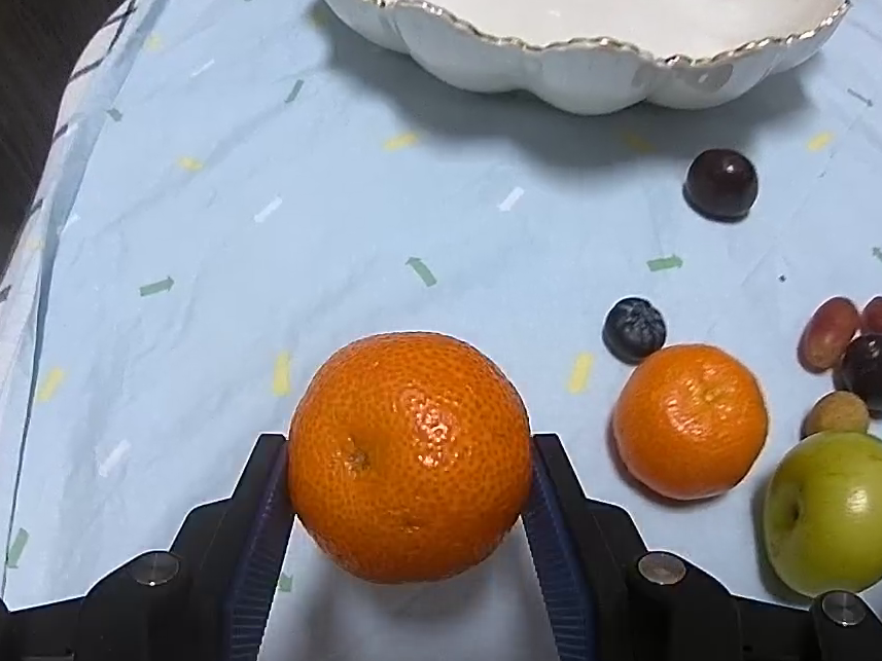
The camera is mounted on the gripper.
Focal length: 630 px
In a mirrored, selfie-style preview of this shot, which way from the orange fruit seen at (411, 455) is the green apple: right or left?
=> left
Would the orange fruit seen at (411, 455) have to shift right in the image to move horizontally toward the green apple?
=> yes
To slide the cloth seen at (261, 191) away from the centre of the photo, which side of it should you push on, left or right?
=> right
